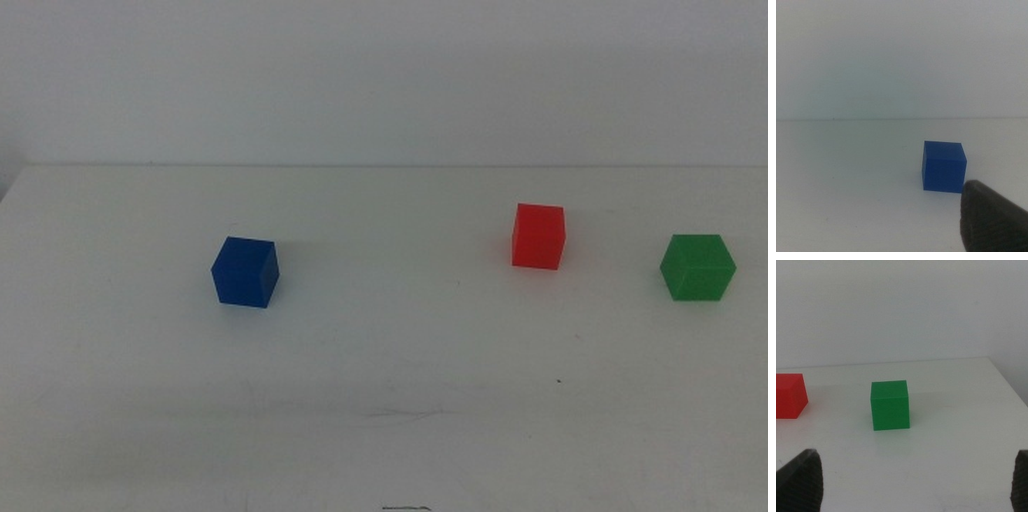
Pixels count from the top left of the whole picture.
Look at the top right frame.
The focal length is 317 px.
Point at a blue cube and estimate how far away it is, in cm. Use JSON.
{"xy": [943, 166], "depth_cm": 41.0}
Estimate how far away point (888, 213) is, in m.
0.39
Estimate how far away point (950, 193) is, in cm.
42.7
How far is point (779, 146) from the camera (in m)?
0.56
